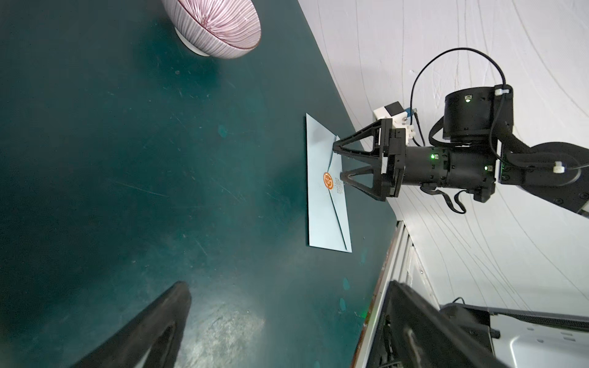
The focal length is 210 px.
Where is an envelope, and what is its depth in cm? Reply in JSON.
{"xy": [328, 210], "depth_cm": 34.3}
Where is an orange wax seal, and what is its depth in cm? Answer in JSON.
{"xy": [328, 180], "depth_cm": 36.9}
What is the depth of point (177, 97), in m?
0.211
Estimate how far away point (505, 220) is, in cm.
45.0
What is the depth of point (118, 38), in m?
0.186
